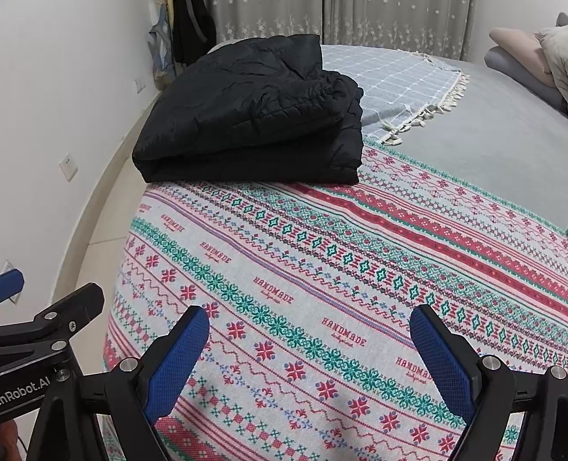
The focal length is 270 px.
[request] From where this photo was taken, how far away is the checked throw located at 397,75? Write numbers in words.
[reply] twenty-six inches
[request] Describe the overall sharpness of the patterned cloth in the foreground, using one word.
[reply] Sharp
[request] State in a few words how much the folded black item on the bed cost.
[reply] Can't tell from the photo
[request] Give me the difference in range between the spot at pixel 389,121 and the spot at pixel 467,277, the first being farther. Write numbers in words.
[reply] nine inches
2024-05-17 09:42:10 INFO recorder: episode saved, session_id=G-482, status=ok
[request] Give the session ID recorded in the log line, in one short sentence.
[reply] The session ID is G-482.
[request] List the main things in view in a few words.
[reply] Folded black padded item, patterned cloth, tasselled throw, pillows, curtains, gripper
